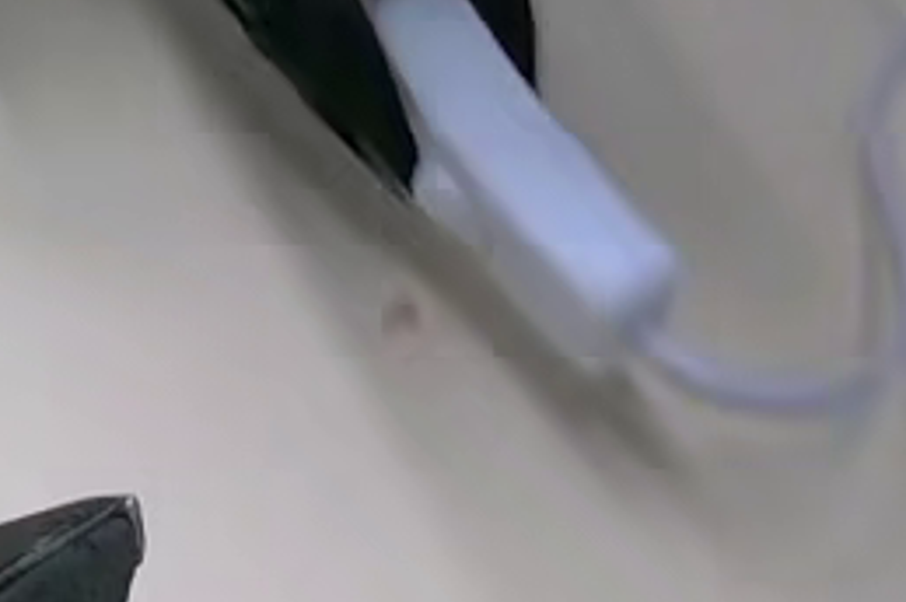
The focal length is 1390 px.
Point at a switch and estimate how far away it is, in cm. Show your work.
Position in the image: (529, 204)
Endpoints: (371, 13), (638, 341)
Span in pixels = sqrt((638 - 371)**2 + (341 - 13)**2) = 423 px
Actual span ~ 6.2 cm
Distance = focal length * actual span / span in pixels = 1390 * 6.2 / 423 = 20.4 cm
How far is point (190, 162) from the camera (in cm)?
23.7
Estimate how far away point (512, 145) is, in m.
0.196
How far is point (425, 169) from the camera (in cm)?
20.3
